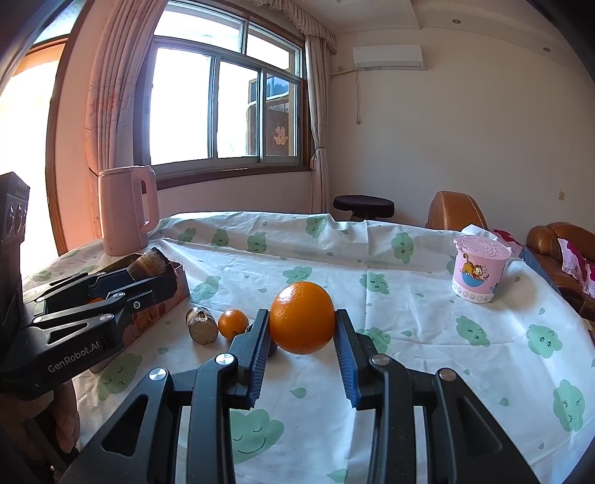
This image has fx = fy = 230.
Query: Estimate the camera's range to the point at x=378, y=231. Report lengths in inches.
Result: The point at x=378, y=231 sits about 16.7 in away.
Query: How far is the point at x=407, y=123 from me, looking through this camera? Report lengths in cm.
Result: 189.3 cm, roughly.
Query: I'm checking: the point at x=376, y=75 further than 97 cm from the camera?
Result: Yes
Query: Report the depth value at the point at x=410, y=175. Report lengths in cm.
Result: Estimated at 207.9 cm.
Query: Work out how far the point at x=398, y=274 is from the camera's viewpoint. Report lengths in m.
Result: The point at x=398, y=274 sits about 0.366 m away.
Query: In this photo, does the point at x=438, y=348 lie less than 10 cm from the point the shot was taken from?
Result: No
